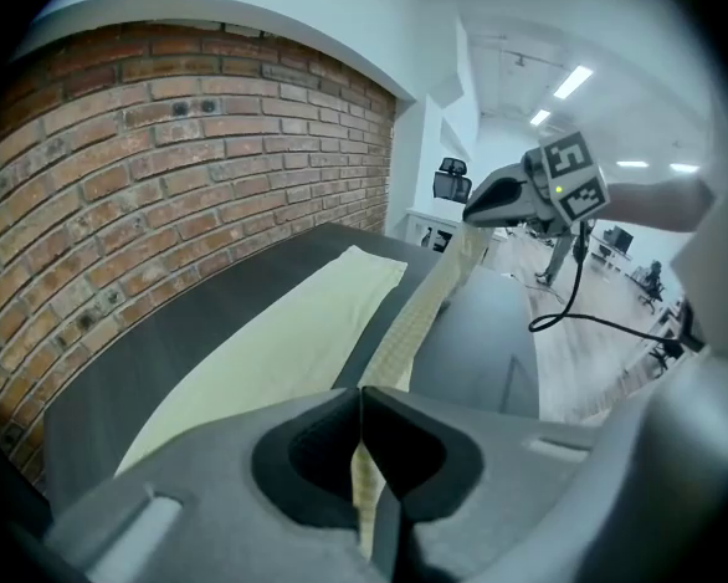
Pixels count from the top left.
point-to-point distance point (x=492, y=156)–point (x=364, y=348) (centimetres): 587.7
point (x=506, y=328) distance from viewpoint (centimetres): 36.4
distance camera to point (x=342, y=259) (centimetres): 54.3
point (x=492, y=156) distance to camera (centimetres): 366.8
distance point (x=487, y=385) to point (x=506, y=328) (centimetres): 17.2
